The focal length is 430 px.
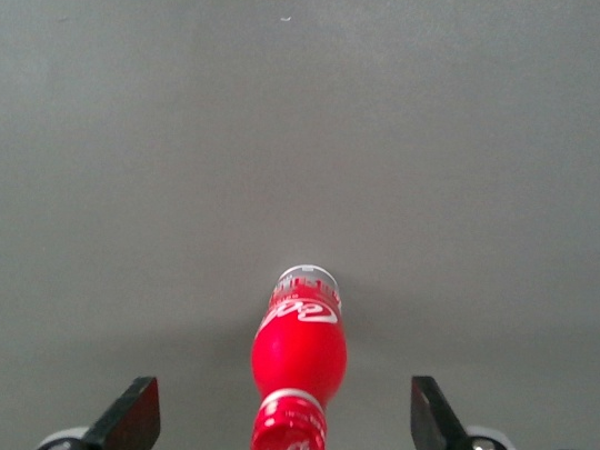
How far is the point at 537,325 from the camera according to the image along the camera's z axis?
336 mm

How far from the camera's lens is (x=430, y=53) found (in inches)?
12.12

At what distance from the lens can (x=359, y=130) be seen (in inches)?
12.49

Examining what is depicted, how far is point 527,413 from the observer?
1.141ft

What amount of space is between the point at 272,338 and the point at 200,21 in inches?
9.05

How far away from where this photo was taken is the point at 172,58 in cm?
31.3

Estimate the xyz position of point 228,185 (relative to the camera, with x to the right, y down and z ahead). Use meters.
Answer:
(-0.054, -0.030, 0.326)

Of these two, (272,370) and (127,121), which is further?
(127,121)

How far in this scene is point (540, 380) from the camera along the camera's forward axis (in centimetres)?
34.3

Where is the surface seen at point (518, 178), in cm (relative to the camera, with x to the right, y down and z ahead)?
(16.5, -3.5, 31.9)

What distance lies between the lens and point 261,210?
1.077ft

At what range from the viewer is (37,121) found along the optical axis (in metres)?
0.32

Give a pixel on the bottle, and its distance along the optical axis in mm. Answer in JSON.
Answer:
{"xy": [299, 353], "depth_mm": 203}

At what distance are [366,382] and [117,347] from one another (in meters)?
0.21

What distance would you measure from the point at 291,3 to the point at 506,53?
15.8cm

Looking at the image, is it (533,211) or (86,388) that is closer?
(533,211)

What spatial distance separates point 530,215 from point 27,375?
1.399 feet

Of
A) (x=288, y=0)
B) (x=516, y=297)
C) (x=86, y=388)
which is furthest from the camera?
(x=86, y=388)
